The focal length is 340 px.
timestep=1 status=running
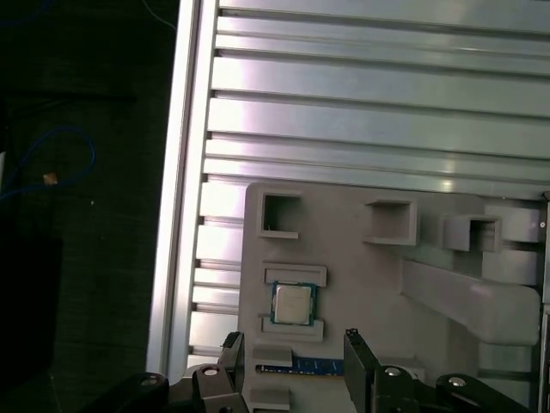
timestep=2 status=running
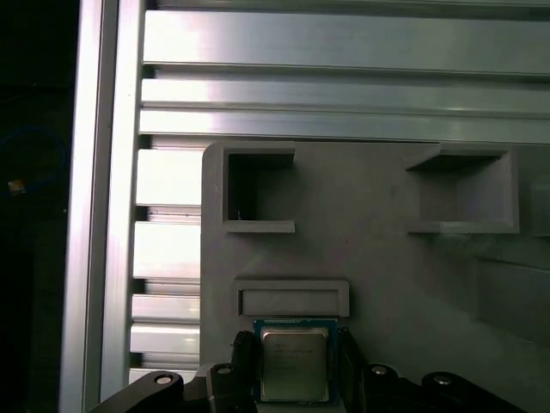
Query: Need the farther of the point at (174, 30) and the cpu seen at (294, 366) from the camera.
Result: point at (174, 30)
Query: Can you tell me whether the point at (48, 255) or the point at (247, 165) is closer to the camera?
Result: point at (247, 165)
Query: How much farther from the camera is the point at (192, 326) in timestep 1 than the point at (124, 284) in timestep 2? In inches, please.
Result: 5.0
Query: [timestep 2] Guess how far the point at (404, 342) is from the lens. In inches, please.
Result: 7.0
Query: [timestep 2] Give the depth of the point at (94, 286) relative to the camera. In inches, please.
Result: 7.4
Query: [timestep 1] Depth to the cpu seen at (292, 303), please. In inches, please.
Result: 11.5
